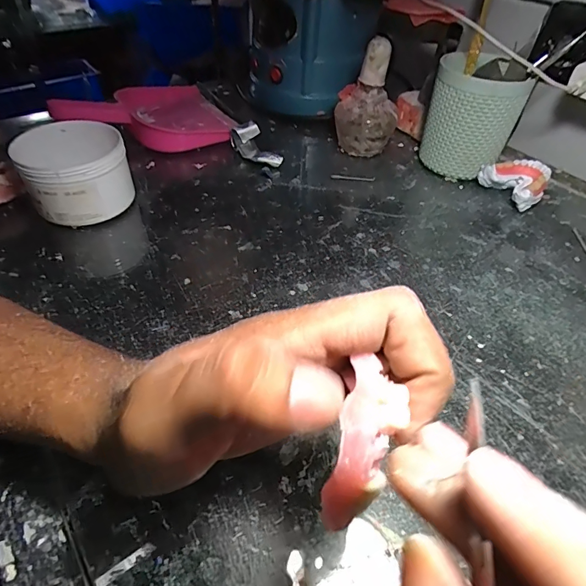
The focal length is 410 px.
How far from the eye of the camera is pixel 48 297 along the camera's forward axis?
0.317 m

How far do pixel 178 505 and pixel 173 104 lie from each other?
0.528 metres

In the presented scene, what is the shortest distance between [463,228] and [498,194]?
9.6 centimetres

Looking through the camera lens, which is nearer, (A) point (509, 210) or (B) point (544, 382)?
(B) point (544, 382)

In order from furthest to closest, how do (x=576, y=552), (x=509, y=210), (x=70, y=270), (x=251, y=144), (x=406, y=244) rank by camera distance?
(x=251, y=144), (x=509, y=210), (x=406, y=244), (x=70, y=270), (x=576, y=552)

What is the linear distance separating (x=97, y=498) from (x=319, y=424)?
6.84 inches

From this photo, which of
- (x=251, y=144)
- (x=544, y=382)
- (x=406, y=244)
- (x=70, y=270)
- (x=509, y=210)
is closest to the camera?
(x=544, y=382)

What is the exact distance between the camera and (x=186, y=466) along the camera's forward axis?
0.124 meters

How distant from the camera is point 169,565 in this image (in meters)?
0.199

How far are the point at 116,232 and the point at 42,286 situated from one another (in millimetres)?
82

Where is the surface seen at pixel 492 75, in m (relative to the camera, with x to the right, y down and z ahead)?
(0.193, -0.211, 0.394)

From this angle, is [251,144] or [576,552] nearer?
[576,552]

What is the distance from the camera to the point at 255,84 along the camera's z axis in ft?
1.923

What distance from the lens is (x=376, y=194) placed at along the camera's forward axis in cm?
44.1

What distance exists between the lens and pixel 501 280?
35.6 cm

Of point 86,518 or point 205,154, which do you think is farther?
point 205,154

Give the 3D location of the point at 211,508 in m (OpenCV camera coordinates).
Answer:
(-0.044, 0.115, 0.218)

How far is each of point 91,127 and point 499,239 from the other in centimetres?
41.1

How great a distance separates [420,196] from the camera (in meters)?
0.443

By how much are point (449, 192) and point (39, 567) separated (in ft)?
1.520

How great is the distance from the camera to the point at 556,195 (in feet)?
1.486

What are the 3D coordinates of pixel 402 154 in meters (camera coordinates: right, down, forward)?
(0.138, -0.174, 0.511)

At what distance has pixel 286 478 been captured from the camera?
9.00 inches
